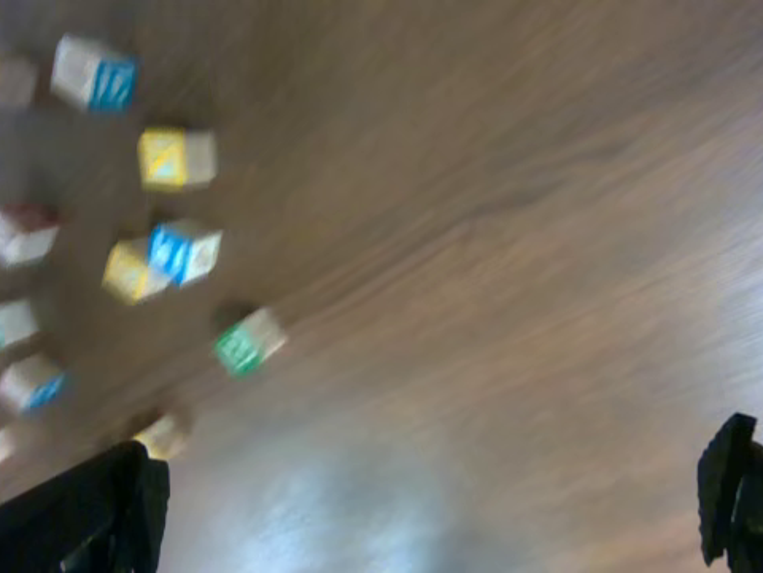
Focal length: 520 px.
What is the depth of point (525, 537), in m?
0.363
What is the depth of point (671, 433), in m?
0.308
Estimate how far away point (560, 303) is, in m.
0.305
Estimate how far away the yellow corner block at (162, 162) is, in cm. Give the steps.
True size ≈ 3.4 cm
Opposite edges: (162, 129), (162, 185)
Size in pixels = 185 - 129 = 56 px
Depth = focal length × true size / size in pixels = 520 × 3.4 / 56 = 31.6 cm
